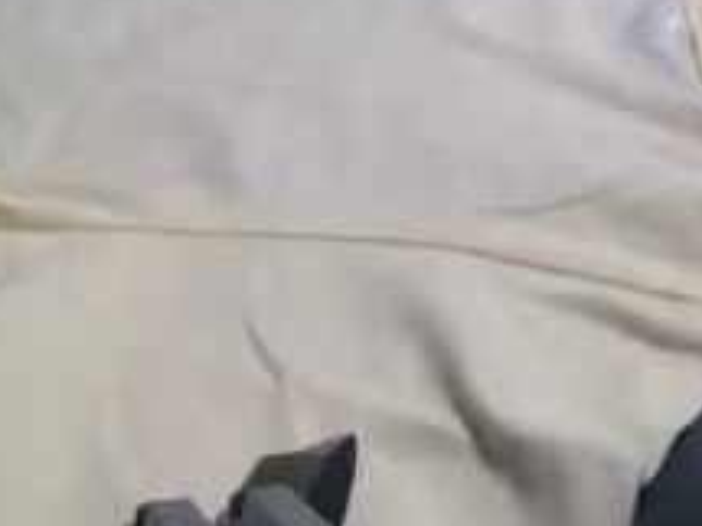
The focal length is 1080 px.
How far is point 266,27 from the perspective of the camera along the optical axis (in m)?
0.402

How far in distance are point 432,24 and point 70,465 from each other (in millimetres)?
233

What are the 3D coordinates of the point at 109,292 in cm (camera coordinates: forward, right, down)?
(27.9, -5.9, 0.7)

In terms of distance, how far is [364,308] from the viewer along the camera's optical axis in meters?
0.274

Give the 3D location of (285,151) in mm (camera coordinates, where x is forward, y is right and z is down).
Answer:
(333, -19, -34)

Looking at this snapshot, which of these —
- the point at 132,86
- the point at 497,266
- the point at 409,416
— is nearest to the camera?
the point at 409,416

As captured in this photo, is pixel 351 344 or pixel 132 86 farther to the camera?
pixel 132 86

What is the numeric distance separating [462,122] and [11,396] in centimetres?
16.4

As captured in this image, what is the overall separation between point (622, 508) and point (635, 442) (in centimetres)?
2.0

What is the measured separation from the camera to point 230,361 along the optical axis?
26.0 centimetres

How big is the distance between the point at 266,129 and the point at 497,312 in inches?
4.41

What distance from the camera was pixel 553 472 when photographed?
0.229 metres

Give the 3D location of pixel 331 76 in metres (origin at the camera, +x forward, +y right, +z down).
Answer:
(0.372, -0.006, -0.064)

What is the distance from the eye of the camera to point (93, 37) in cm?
39.6

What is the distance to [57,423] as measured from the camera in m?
0.244

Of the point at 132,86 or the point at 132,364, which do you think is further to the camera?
the point at 132,86

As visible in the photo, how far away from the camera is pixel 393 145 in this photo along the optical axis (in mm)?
336

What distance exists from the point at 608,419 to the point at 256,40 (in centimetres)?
21.4

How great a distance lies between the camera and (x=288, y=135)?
34.2cm

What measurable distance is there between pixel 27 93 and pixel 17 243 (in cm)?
8.5

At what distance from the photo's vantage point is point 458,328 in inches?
10.46

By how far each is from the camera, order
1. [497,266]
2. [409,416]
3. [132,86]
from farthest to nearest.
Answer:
[132,86] → [497,266] → [409,416]
